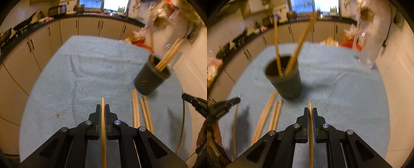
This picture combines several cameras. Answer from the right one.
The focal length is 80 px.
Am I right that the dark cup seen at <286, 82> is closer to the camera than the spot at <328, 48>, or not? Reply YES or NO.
YES
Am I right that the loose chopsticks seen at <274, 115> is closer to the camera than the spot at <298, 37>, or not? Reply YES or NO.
YES
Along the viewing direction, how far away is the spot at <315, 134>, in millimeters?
roughly 71 millimeters
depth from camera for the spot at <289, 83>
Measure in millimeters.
roughly 168 millimeters
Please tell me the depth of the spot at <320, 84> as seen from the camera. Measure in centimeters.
roughly 24.4 centimeters
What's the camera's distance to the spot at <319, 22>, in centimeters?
roughly 87.9 centimeters
